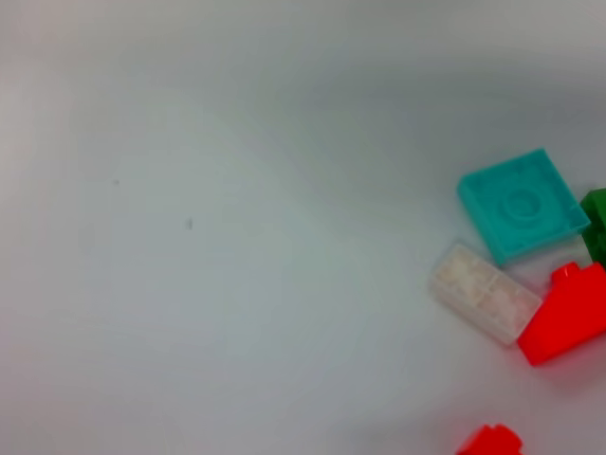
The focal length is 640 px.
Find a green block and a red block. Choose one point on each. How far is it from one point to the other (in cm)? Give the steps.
Green block: pixel (600, 203), depth ~ 21.2 cm
Red block: pixel (581, 308), depth ~ 19.7 cm
Offset in the image plane ~ 3.5 cm
Depth offset = 21.2 - 19.7 = 1.5 cm
Straight-line distance = sqrt(offset in the image plane**2 + depth offset**2) = sqrt(3.5**2 + 1.5**2) = 3.8 cm
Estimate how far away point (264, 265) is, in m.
0.22
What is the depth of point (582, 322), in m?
0.20
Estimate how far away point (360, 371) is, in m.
0.20
